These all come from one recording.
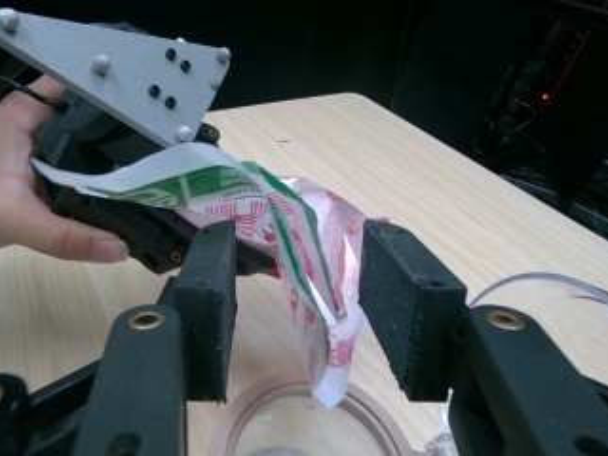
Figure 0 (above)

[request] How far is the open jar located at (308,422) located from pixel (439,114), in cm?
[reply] 158.5
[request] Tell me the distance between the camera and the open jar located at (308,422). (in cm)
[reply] 17.8
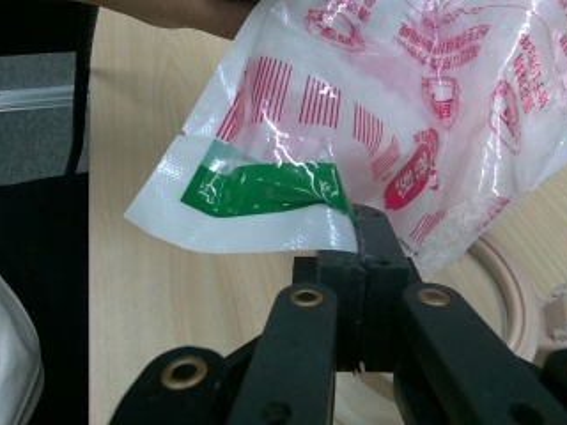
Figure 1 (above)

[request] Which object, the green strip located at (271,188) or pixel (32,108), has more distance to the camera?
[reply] pixel (32,108)
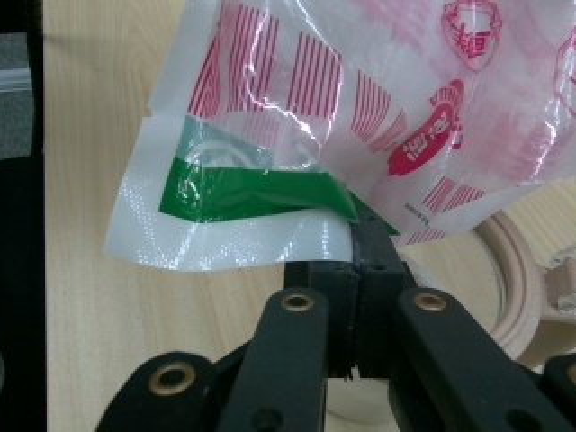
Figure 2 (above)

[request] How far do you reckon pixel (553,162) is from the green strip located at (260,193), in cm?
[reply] 10.7
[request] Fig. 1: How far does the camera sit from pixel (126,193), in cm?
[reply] 27.5
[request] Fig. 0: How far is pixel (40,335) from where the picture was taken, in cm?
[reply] 26.5
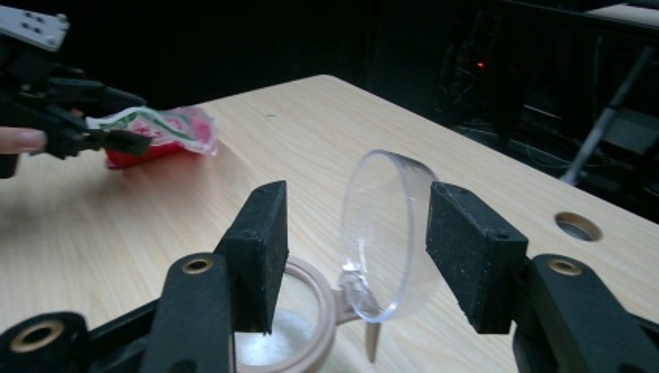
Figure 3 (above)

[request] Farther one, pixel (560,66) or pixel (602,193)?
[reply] pixel (560,66)
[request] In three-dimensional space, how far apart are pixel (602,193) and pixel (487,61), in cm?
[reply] 88.4
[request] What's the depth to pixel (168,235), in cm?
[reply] 34.5
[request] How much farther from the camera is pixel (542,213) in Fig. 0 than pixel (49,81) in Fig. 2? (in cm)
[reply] 20.2
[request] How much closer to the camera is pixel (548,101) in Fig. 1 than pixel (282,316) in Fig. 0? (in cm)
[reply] 20.1
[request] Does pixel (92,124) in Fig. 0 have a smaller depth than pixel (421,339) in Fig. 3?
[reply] yes
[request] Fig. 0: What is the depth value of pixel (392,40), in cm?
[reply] 149.8
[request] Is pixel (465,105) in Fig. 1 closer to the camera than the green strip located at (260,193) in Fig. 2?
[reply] no
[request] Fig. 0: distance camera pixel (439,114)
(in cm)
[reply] 159.4
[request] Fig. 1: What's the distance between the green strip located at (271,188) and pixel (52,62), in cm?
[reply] 145.4
